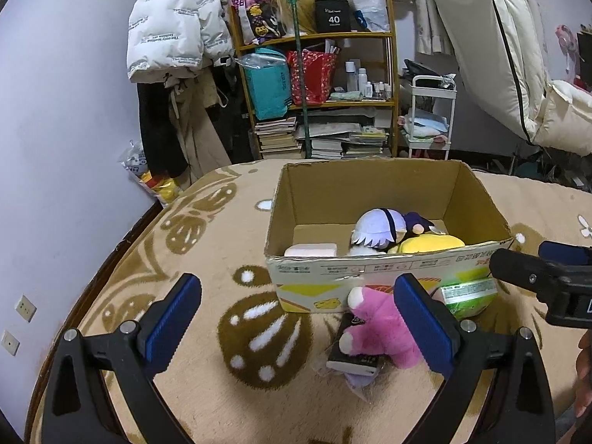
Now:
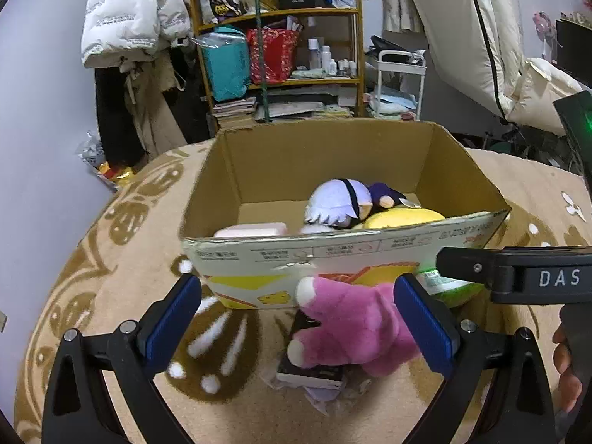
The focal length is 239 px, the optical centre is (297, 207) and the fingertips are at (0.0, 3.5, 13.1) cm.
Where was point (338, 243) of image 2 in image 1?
[383, 262]
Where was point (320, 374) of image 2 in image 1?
[361, 362]
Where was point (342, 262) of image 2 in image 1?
[384, 276]
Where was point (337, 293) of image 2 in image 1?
[379, 299]
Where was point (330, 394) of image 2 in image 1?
[366, 380]
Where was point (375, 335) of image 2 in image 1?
[405, 331]
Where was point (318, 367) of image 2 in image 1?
[360, 356]
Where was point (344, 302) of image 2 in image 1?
[384, 306]
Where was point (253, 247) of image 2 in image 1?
[323, 264]
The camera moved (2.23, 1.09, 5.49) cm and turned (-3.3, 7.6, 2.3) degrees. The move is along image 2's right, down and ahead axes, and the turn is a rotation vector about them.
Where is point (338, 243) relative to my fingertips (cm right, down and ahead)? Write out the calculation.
In image 1: (383, 262)
Lens distortion: too large to triangulate
Estimated depth: about 13.3 cm
Right of the camera = (x - centre x) * depth / focal length = (338 - 297) * 13.3 / 239 = 2.3 cm
Down from the camera = (y - centre y) * depth / focal length = (243 - 207) * 13.3 / 239 = 2.0 cm
From the fingertips = (right, down, depth) - fingertips = (2.3, 2.0, 13.3) - (0.0, 3.5, 13.1) = (2.3, -1.5, 0.2) cm
Is that point where the fingertips would close? maybe
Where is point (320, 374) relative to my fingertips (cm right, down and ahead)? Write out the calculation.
In image 1: (361, 362)
Lens distortion: too large to triangulate
Estimated depth: about 13.3 cm
Right of the camera: about 1.5 cm
Down from the camera: about 11.4 cm
From the fingertips = (right, down, depth) - fingertips = (1.5, 11.4, 13.3) - (0.0, 3.5, 13.1) = (1.5, 7.9, 0.2) cm
Is that point where the fingertips would close? no
